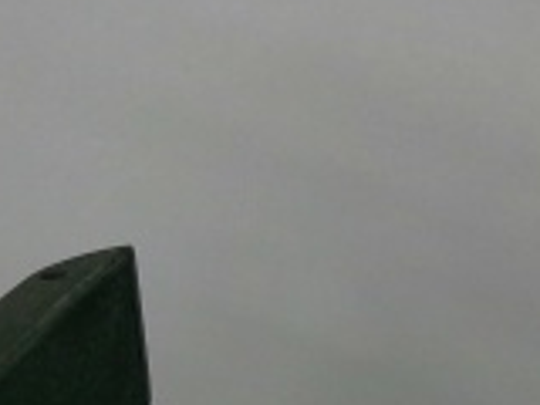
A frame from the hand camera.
Operator: How far does the surface at column 312, row 318 sit from the surface at column 393, row 92? (Unit: mm) No need to be exact.
Robot: roughly 64 millimeters
Operator: For this image, determine the depth of the surface at column 295, row 180. (Unit: mm) No need to be exact.
Robot: roughly 164 millimeters
Operator: What's the distance from my viewpoint to the surface at column 362, row 183? (Unit: mm) No need to be exact.
Robot: roughly 164 millimeters
Operator: From where the camera stands, is the surface at column 393, row 92 or the surface at column 312, row 318 closer?
Robot: the surface at column 312, row 318
Operator: I'd like the distance from the camera to the surface at column 460, row 173. (Unit: mm) No need to be exact.
Robot: roughly 166 millimeters
Operator: is the surface at column 352, row 305 closer than 300 millimeters to the camera
Robot: yes
